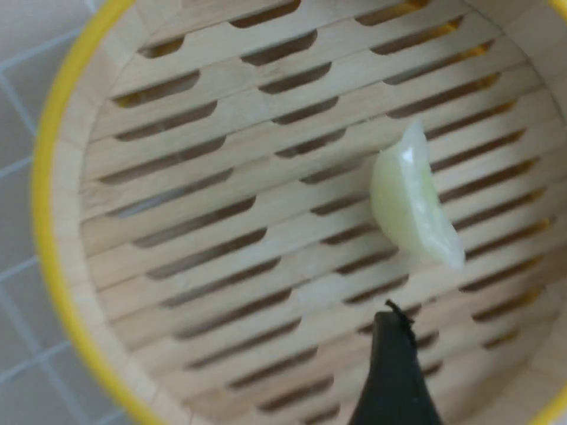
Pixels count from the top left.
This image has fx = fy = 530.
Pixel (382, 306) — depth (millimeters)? 212 millimeters.
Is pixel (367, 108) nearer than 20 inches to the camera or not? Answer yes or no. yes
